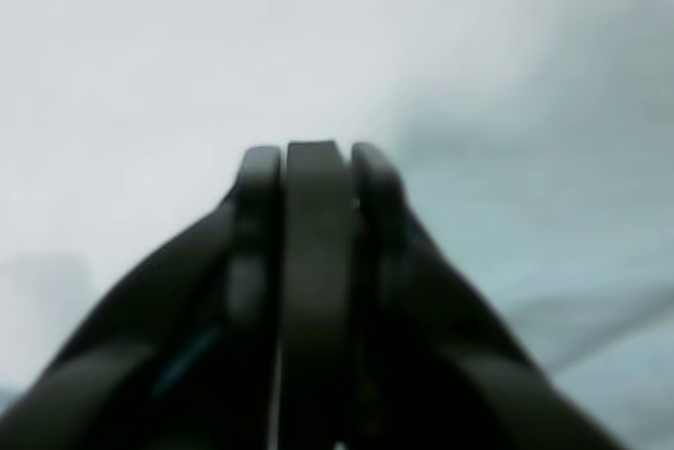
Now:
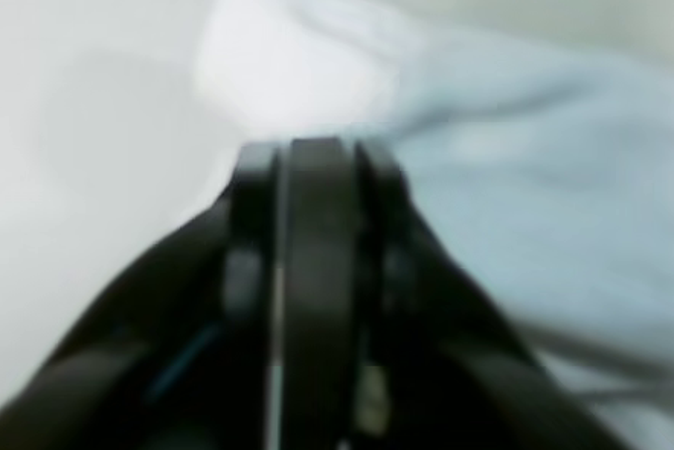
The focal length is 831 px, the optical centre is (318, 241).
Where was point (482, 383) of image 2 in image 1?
on the gripper
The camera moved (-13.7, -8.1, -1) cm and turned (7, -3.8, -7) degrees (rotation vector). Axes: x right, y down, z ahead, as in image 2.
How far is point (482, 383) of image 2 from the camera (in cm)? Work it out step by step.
In image 1: it moves with the camera, so can't triangulate
Depth by eye: about 7.7 cm
